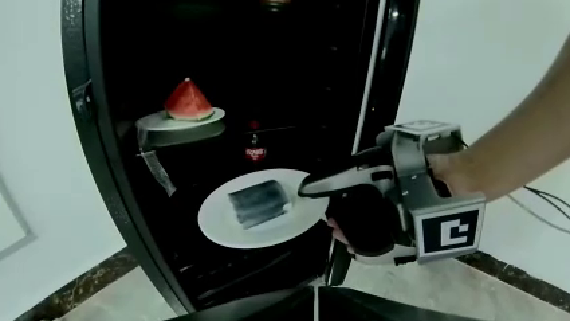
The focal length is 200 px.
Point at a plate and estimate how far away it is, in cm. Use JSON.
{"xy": [216, 215], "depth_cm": 21.6}
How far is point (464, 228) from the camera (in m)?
0.129
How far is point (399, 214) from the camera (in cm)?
15.7
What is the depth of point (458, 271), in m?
0.637
